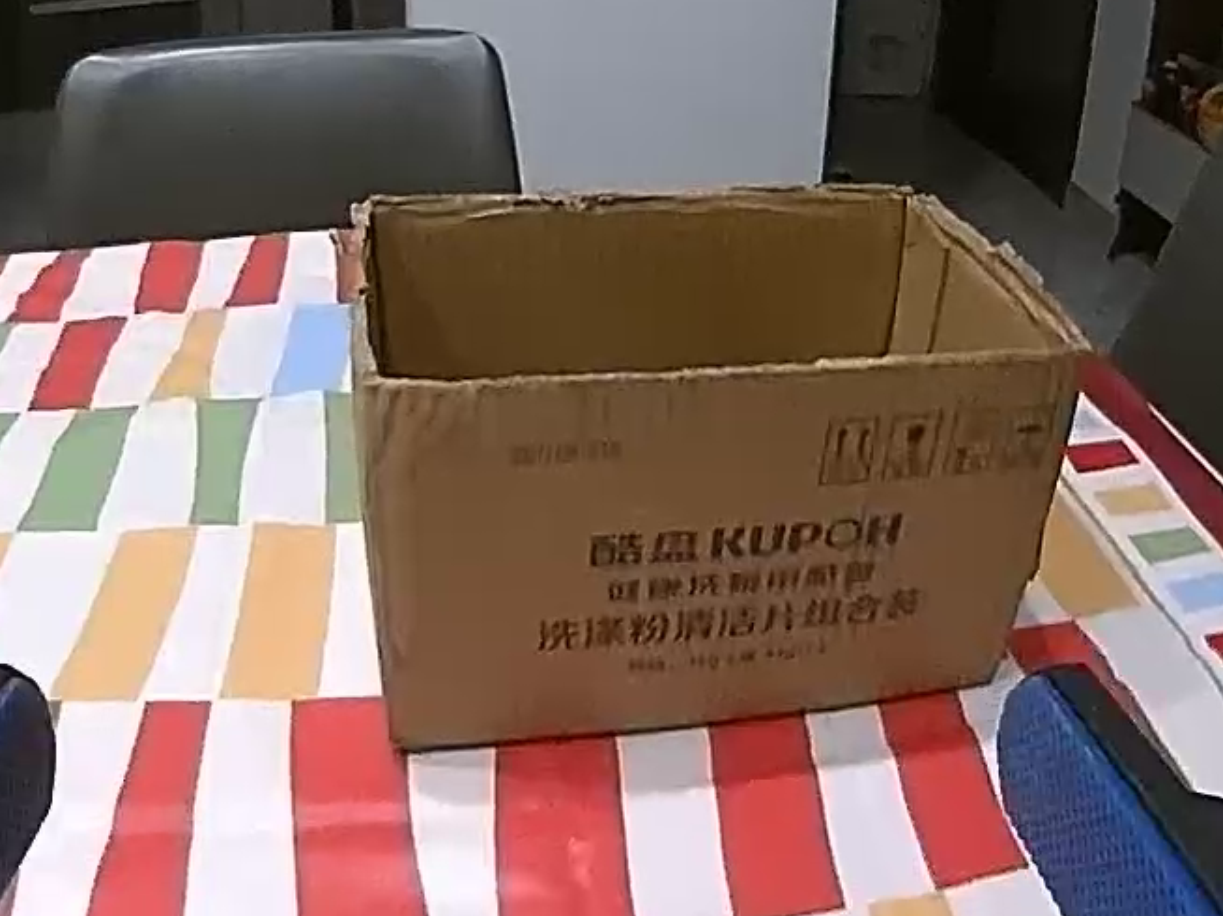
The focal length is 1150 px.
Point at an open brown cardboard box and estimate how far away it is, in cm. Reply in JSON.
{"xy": [709, 516], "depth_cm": 34.4}
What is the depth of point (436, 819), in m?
0.361
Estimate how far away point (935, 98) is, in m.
3.538
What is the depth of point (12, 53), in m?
3.311
